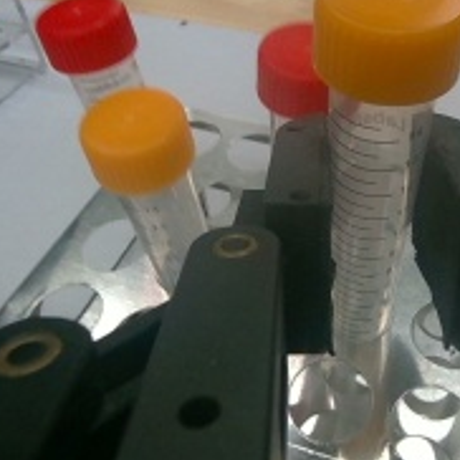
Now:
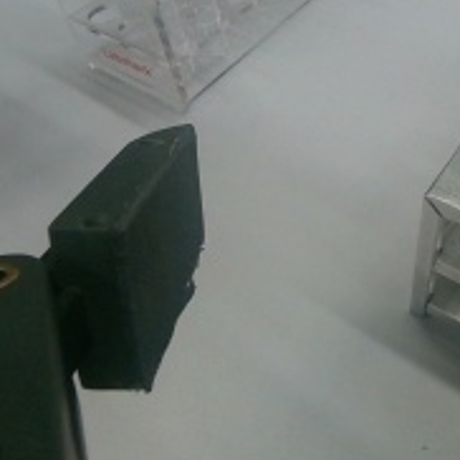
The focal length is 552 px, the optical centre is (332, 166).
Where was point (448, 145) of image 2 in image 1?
hidden
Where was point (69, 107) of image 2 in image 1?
out of view
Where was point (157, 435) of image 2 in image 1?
out of view
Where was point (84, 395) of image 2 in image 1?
out of view
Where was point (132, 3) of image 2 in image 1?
out of view
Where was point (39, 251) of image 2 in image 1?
out of view
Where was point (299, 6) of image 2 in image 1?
out of view
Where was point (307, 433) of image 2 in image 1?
out of view
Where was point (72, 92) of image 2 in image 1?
out of view
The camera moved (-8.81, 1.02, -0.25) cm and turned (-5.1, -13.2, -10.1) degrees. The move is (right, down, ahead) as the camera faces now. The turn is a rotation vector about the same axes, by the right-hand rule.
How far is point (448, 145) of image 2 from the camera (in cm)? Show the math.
Same point in image 1: hidden, so can't triangulate
Depth ≈ 26.7 cm
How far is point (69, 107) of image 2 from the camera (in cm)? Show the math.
Same point in image 1: out of view, so can't triangulate
Depth ≈ 29.5 cm
